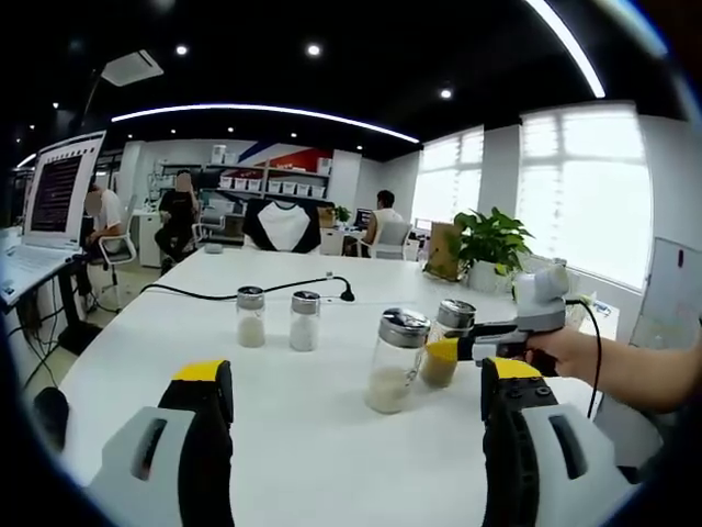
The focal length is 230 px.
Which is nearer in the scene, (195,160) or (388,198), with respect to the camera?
(388,198)

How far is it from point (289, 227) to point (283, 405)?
1137 millimetres

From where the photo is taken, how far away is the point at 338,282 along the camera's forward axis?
2.353ft

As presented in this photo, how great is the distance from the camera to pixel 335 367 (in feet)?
1.008

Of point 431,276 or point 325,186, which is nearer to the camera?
point 431,276

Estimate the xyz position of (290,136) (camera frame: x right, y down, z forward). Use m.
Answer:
(-1.580, -2.838, 4.559)

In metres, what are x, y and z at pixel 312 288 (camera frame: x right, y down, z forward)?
(-0.131, 0.075, 0.628)

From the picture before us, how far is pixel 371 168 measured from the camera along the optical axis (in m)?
5.157

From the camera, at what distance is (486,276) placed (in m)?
0.847

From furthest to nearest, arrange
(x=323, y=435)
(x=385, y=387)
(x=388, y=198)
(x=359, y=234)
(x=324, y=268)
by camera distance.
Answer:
(x=359, y=234) > (x=388, y=198) > (x=324, y=268) > (x=385, y=387) > (x=323, y=435)

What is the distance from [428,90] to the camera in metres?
2.384

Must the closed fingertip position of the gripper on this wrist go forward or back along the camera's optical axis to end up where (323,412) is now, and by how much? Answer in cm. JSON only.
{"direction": "forward", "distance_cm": 9.3}

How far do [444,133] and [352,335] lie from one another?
13.016 ft

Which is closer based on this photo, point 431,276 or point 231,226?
point 431,276

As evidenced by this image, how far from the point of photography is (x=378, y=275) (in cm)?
90.4

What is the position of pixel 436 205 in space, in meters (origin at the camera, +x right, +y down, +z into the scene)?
(1.276, -0.917, 3.617)

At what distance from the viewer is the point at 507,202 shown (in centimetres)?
225.2

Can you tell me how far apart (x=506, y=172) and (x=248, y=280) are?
2879mm

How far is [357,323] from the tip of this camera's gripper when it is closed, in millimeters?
349

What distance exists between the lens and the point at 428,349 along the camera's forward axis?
0.900 feet

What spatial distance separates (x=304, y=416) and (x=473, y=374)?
270mm

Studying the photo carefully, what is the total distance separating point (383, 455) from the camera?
165mm

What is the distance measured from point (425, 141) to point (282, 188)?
9.906ft

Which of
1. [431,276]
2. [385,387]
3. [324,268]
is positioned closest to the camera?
[385,387]

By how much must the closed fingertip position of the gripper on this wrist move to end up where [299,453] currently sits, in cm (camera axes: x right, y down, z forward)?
(-5.3, 13.0, 3.0)

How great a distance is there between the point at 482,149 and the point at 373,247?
2.117 meters

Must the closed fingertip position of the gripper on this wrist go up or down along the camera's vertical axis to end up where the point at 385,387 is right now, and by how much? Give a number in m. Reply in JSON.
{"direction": "down", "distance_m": 0.085}
